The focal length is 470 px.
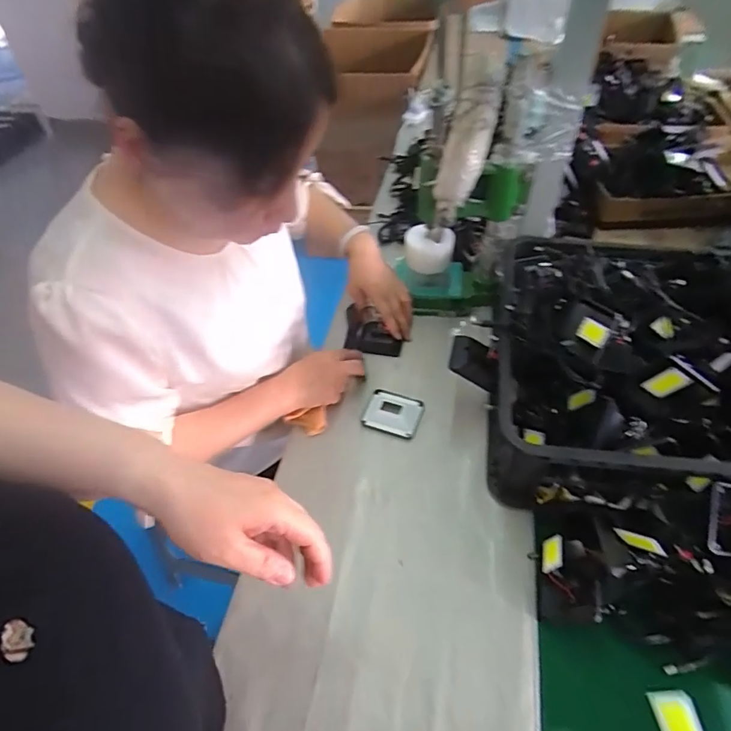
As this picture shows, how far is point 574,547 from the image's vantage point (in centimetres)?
53.1

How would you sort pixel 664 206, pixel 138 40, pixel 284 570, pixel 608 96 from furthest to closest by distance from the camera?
pixel 608 96, pixel 664 206, pixel 138 40, pixel 284 570

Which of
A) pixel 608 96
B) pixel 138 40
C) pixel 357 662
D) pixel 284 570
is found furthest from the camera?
pixel 608 96

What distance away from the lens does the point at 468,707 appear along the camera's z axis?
453mm

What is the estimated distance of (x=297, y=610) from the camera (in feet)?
1.702

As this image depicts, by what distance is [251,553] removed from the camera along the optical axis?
0.305 meters

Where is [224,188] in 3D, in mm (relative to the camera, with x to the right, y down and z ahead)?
(-126, -159, 417)

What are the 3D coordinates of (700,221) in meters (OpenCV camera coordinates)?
(0.695, -0.300, 0.968)

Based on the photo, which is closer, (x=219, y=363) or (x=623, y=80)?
(x=219, y=363)

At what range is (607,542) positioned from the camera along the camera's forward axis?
0.502 m

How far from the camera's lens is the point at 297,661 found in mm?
492

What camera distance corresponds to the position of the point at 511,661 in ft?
1.547

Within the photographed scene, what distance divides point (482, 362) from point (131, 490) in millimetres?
448

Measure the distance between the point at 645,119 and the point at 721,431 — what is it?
3.558 feet

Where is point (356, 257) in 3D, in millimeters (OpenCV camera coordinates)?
(-15, -173, 744)

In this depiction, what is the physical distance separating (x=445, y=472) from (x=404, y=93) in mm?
1568

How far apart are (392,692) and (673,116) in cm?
148.0

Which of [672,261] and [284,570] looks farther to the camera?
[672,261]

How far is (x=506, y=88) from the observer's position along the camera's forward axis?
0.597 m

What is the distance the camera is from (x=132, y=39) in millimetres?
433

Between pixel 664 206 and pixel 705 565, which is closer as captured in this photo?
pixel 705 565

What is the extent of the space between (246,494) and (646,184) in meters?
1.023

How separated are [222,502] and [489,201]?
2.011 feet
